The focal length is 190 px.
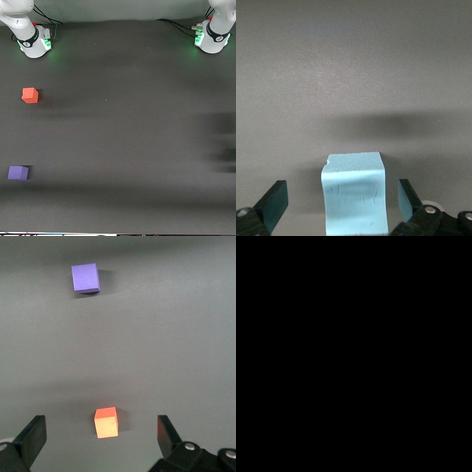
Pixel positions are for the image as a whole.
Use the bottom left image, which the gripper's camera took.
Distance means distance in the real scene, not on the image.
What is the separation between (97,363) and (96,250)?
1.042 ft

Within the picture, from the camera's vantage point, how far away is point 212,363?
57.1cm

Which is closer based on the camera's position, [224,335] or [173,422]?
[224,335]

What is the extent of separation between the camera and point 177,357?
22.37 inches

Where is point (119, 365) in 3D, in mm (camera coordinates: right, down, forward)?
(5, 35, 574)

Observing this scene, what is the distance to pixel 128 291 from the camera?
536 millimetres

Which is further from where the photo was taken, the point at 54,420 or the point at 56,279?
the point at 54,420

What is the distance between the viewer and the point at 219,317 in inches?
21.54

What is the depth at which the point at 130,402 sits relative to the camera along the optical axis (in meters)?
0.595

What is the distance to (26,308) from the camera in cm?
54.6

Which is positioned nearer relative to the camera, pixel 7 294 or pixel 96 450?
pixel 7 294

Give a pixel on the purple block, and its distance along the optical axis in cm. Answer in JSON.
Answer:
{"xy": [85, 277], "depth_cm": 47.6}

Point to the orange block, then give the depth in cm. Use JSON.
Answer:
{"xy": [106, 423], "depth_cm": 54.1}

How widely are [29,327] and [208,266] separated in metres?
0.533

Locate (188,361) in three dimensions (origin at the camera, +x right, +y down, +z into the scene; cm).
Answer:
(21.0, 2.1, 57.0)

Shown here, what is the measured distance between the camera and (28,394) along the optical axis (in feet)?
1.947

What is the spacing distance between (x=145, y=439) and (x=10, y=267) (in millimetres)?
663

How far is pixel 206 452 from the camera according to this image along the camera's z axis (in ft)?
0.428

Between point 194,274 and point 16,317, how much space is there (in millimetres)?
526
